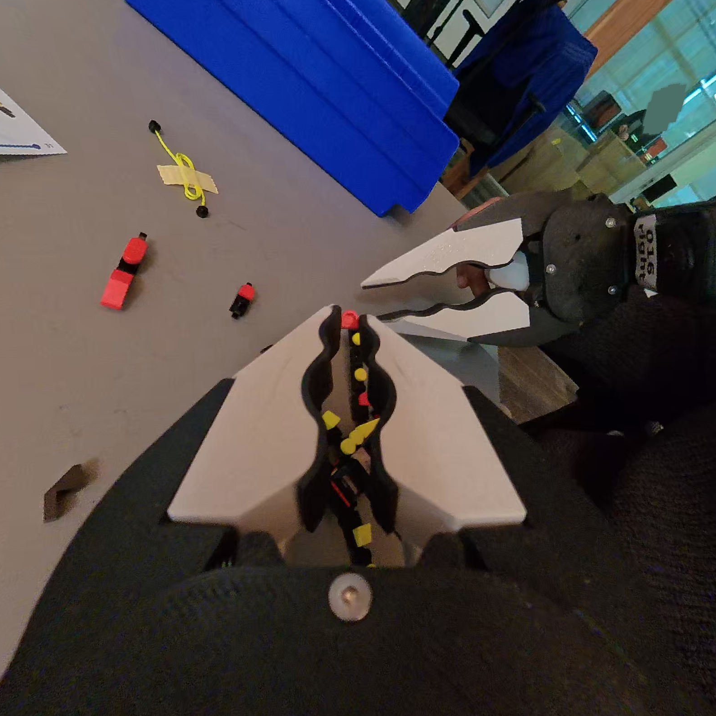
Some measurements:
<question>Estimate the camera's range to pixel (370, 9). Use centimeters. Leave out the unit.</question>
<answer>38.4</answer>
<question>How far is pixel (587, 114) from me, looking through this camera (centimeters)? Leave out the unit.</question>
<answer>420.8</answer>
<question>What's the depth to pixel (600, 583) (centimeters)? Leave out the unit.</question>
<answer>5.7</answer>
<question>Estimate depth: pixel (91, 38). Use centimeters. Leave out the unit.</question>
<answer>23.5</answer>
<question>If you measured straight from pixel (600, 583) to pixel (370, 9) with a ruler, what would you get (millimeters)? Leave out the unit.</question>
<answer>528</answer>
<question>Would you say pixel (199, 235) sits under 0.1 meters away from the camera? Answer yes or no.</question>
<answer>No.</answer>
